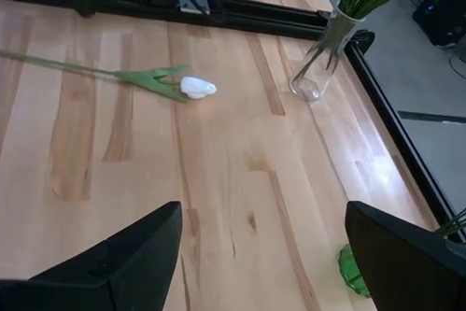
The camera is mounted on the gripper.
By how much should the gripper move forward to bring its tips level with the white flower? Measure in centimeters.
32.9
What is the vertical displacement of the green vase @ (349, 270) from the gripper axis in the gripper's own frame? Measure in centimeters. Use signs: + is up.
-17.2
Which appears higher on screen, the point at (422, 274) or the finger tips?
the finger tips
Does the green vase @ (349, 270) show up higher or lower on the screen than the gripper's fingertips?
lower
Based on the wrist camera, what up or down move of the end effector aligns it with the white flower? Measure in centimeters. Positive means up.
0.8
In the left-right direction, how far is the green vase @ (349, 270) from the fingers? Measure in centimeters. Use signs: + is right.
10.8
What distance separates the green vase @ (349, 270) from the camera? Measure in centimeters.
33.6
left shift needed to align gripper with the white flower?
yep
